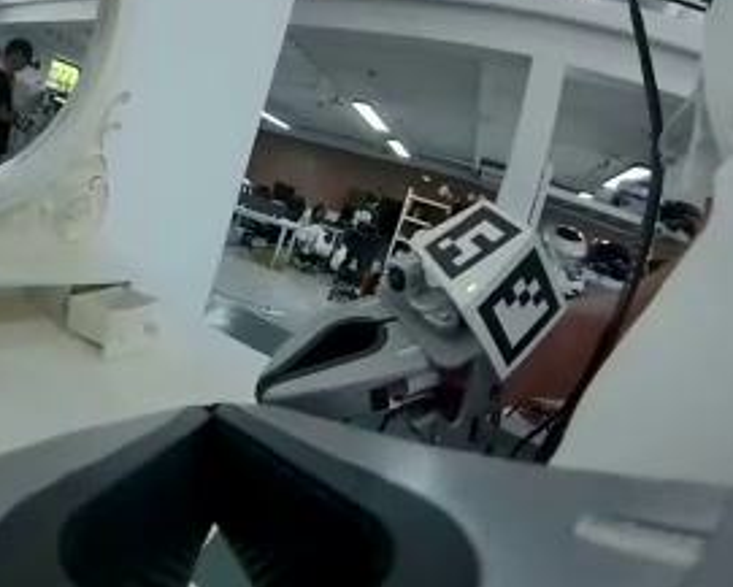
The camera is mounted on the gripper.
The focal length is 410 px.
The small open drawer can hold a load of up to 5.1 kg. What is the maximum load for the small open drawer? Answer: 5.1 kg
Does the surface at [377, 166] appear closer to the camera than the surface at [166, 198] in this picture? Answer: no
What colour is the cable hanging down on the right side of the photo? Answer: Black
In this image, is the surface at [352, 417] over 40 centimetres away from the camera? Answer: no
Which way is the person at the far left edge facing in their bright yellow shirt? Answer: The shirt is dark, not bright yellow.
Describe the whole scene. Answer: A gripper's grey and black jaws fill the bottom of the view, with another similar device behind them carrying printed square markers. On the left is a cream-coloured piece of furniture with carved decoration and a small open drawer. Beyond a white pillar is a large room with desks, chairs, shelving and ceiling lights.
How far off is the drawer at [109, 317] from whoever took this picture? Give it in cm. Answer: 55.7
